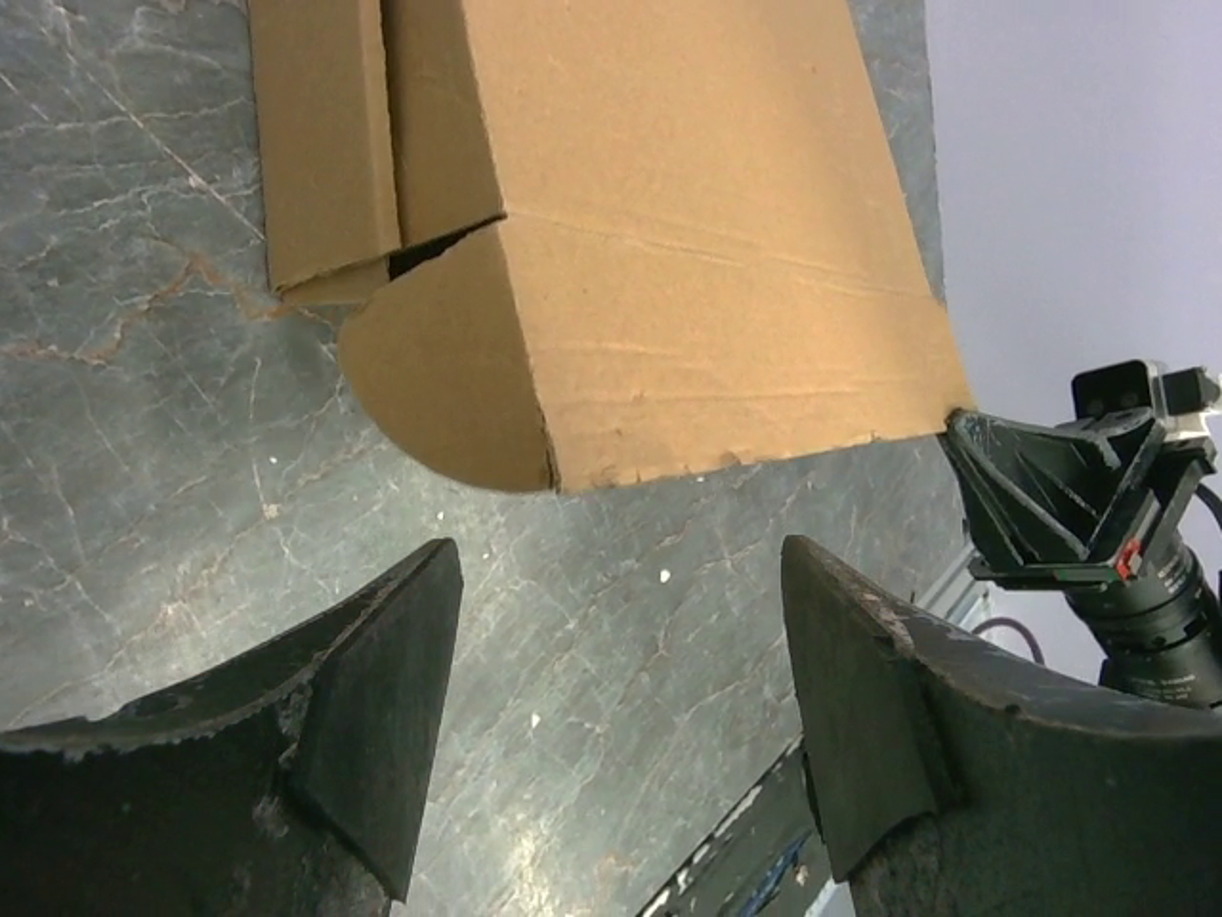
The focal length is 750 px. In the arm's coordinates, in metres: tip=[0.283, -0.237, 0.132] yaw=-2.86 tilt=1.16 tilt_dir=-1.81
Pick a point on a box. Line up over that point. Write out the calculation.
Box: pixel (631, 211)
Going straight down, the gripper lands at: (315, 532)
Error right in the image ≈ 0.031 m
Error up in the image ≈ 0.083 m
Image right, in the arm's axes = (cos(yaw), sin(yaw)) = (cos(-2.86), sin(-2.86)) = (-0.961, -0.278)
Image up, in the arm's axes = (-sin(yaw), cos(yaw)) = (0.278, -0.961)
Move = error right * image right + error up * image up = 0.031 * (-0.961, -0.278) + 0.083 * (0.278, -0.961) = (-0.007, -0.088) m
Target = tip + move = (0.283, -0.237) + (-0.007, -0.088) = (0.276, -0.325) m
Distance to move = sqrt((-0.007)^2 + (-0.088)^2) = 0.088 m
Already lined up (within 0.02 m)? 0.088 >= 0.02, so no
